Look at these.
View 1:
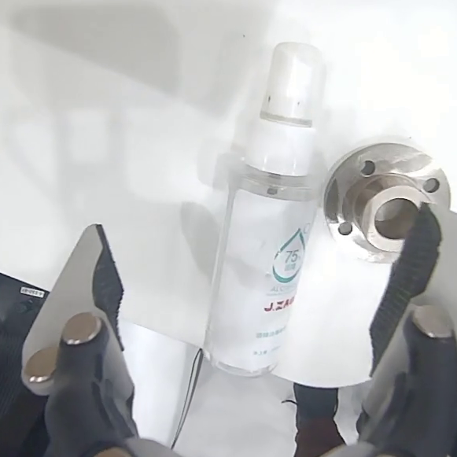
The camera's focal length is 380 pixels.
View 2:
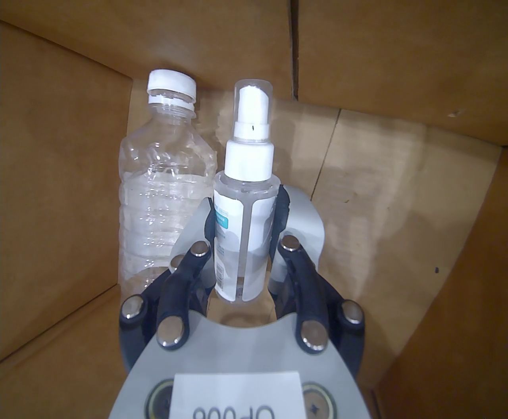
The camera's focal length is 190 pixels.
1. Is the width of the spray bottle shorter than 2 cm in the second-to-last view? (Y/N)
N.
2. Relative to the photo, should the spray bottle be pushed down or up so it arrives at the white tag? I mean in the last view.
Down.
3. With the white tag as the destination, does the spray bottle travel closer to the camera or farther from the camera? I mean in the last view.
Closer.
